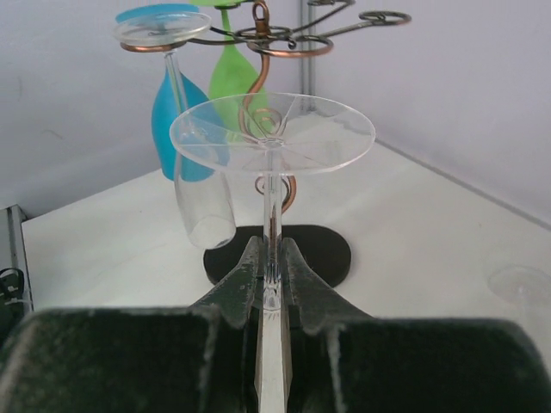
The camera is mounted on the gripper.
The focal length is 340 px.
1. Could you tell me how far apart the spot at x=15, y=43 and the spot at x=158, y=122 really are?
roughly 15.7 in
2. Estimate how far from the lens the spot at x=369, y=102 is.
roughly 30.6 in
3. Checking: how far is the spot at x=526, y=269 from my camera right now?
roughly 18.7 in
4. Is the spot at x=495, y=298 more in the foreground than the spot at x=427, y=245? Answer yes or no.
yes
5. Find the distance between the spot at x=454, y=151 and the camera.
roughly 25.6 in
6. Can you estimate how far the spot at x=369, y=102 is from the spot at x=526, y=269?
roughly 18.5 in
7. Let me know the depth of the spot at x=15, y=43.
roughly 21.5 in
